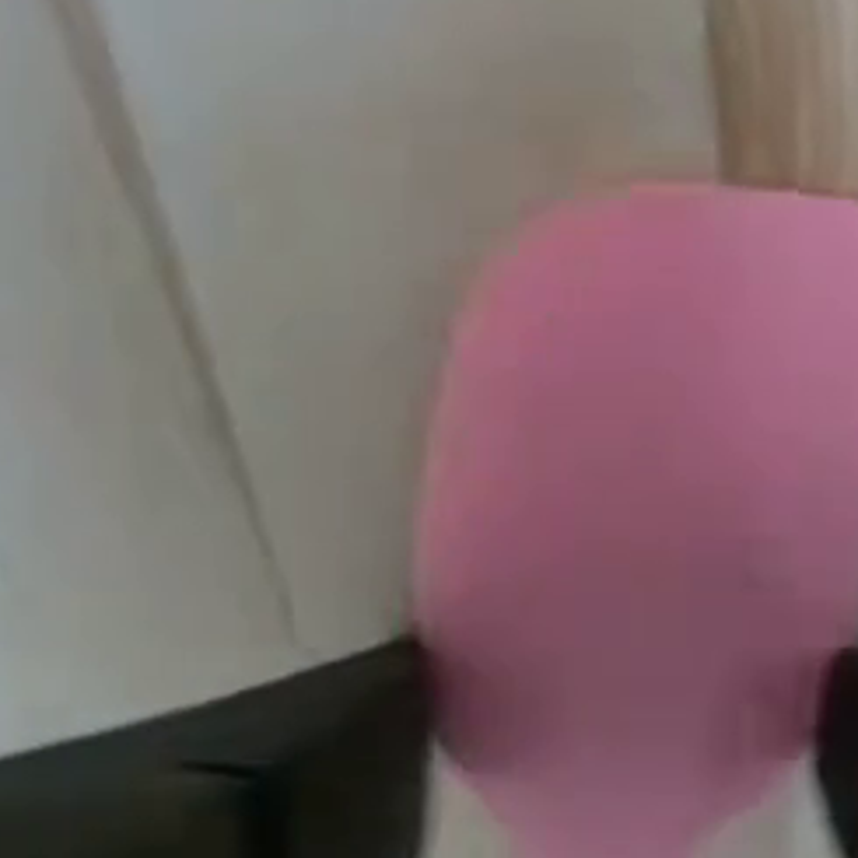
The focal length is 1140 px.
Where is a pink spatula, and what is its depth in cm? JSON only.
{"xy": [684, 376], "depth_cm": 7.9}
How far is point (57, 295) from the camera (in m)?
0.077
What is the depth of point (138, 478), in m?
0.083
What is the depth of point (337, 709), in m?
0.071
